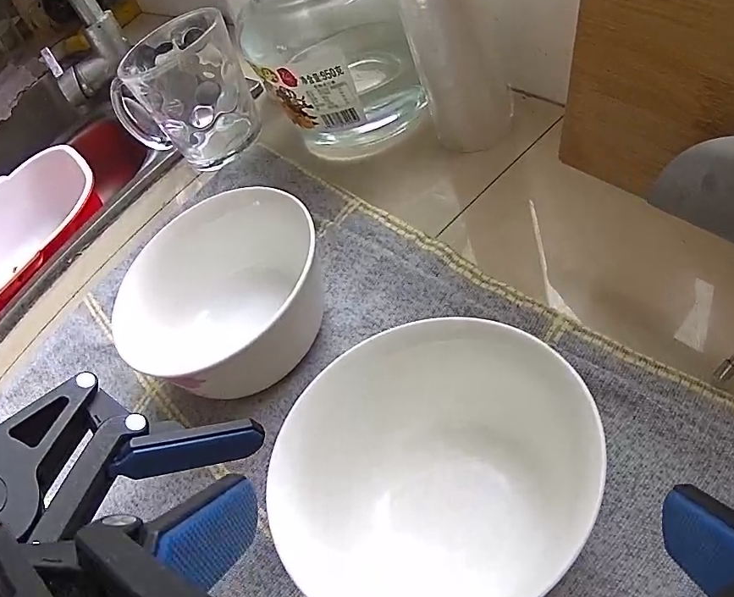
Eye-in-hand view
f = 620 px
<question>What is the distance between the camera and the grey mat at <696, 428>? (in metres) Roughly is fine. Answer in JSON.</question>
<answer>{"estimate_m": 0.21}</answer>
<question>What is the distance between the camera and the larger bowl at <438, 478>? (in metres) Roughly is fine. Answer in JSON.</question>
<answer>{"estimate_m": 0.23}</answer>
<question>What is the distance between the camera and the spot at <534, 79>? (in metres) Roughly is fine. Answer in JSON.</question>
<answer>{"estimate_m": 0.36}</answer>
